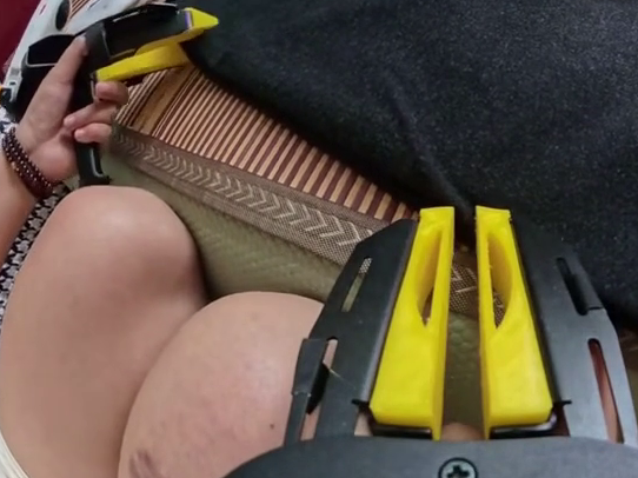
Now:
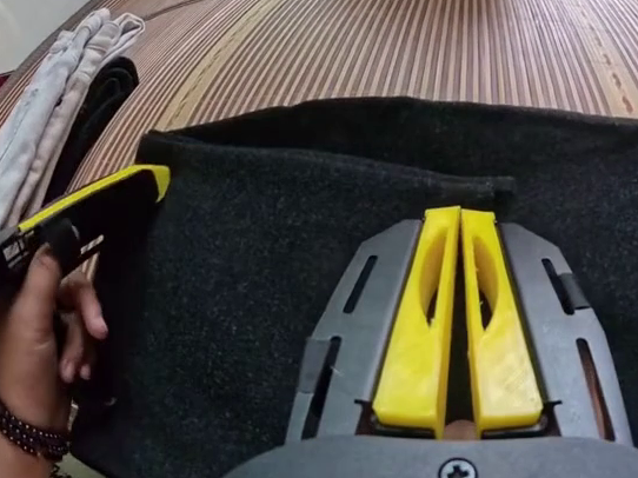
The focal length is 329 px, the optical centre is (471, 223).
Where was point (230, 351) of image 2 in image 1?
[269, 73]
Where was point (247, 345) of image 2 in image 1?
[281, 70]
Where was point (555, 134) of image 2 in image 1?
out of view
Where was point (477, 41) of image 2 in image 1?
out of view
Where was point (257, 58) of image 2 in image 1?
out of view
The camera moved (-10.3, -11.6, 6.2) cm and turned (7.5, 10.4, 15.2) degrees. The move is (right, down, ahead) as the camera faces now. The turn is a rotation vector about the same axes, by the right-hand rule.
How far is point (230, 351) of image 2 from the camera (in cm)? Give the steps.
Match in image 1: (269, 73)
Lens distortion: too large to triangulate
Depth ≈ 14.7 cm
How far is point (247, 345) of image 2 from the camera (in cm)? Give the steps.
Match in image 1: (281, 70)
Lens distortion: too large to triangulate
Depth ≈ 15.0 cm
